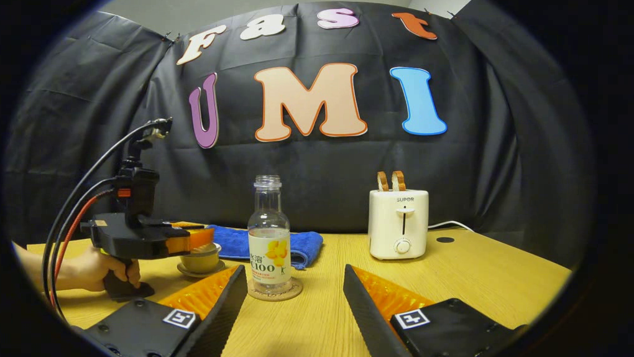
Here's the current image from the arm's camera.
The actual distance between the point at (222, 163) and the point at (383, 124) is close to 60.1 cm.
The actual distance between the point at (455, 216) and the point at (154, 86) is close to 167.0 cm.
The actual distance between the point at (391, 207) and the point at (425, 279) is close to 17.8 cm.
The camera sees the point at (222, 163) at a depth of 69.4 cm.
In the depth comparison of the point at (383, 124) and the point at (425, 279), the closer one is the point at (425, 279).
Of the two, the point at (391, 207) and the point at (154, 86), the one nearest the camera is the point at (391, 207).
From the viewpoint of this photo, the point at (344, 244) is 53.8 cm away.
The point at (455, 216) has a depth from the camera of 56.6 cm.
